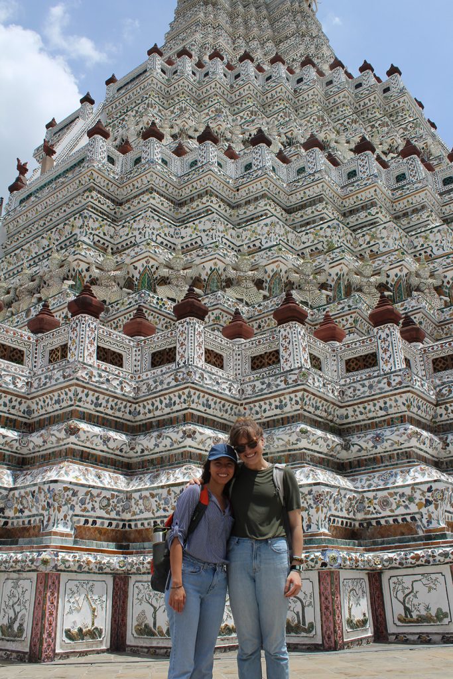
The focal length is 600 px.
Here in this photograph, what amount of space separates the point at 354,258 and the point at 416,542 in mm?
7925

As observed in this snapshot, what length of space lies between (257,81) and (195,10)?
35.5 feet

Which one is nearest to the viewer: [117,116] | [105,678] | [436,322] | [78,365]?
[105,678]

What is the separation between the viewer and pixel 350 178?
54.4 ft

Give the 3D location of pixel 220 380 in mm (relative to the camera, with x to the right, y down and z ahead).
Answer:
(-80, 550, 8109)

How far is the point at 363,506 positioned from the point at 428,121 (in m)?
23.5

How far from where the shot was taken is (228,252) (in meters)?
13.1

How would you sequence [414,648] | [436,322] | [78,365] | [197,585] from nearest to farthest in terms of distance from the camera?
[197,585] < [414,648] < [78,365] < [436,322]

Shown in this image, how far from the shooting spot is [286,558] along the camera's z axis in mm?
3330

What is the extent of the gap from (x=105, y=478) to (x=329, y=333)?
389cm

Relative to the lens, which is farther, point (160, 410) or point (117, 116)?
point (117, 116)

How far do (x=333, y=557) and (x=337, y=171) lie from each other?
13.0 m

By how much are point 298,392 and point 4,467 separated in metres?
3.78

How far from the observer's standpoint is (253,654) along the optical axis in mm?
3277

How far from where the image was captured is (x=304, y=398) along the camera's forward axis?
307 inches

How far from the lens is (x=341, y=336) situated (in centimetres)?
903

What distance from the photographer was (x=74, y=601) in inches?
237

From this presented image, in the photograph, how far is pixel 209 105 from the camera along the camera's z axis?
2239 cm

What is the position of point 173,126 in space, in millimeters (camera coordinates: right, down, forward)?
(-1873, -7527, 21234)

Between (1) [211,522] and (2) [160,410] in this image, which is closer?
(1) [211,522]

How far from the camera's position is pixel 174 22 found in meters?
32.3

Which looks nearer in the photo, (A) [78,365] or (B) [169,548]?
(B) [169,548]

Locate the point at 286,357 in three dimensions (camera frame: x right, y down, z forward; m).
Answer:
(0.81, 0.24, 8.06)
